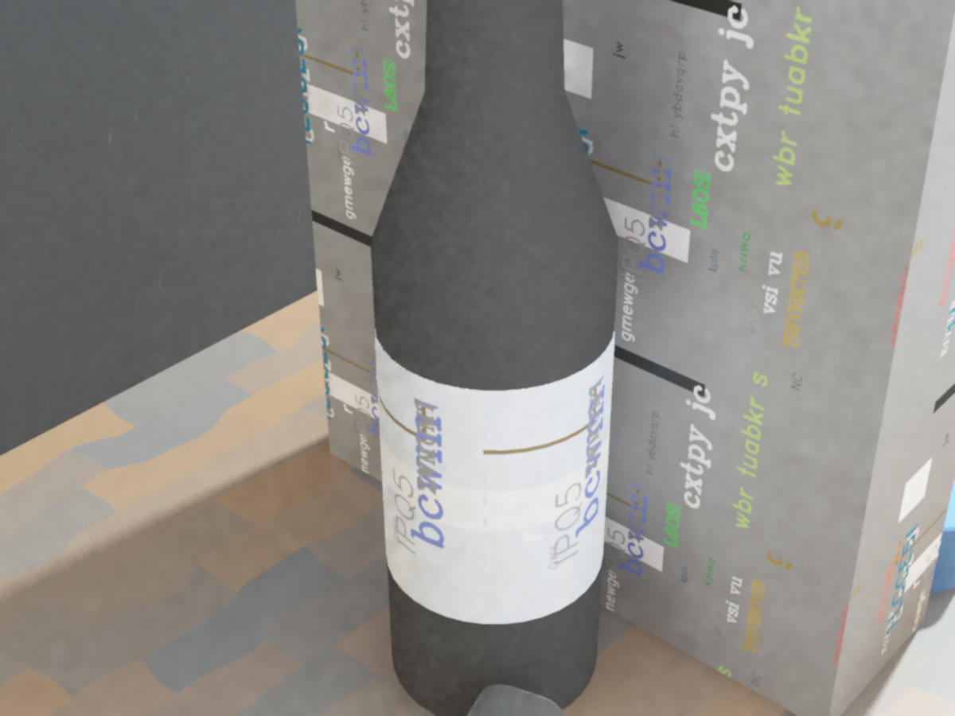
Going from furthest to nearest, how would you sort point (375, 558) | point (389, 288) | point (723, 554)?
point (375, 558)
point (723, 554)
point (389, 288)

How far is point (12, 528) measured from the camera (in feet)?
1.623

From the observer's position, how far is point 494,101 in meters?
0.332

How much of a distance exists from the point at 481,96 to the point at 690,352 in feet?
0.321

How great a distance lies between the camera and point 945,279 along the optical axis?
14.12 inches

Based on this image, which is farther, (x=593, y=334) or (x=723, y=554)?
(x=723, y=554)

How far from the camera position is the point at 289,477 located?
20.29 inches

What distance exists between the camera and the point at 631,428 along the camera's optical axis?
0.419 meters

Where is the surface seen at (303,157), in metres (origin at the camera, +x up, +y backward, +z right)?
(0.076, -0.579, -0.066)

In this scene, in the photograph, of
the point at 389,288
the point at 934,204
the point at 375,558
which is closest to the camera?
the point at 934,204

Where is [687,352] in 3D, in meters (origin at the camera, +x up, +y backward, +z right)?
(0.001, -0.393, 0.054)

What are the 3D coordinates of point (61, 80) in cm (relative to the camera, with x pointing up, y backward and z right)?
(8.8, -48.6, -13.2)

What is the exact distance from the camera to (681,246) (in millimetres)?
378

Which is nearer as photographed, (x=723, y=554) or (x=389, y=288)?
(x=389, y=288)

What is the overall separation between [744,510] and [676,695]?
0.064m

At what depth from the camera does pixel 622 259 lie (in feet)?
1.291

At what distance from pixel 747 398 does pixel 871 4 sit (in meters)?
0.110

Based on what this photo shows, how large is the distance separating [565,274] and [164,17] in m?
0.221

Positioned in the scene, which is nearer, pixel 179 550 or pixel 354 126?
pixel 354 126

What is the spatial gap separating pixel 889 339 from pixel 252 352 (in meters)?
0.291

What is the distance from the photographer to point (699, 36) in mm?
347

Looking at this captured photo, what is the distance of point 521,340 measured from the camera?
0.351 m

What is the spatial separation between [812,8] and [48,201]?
0.903 ft
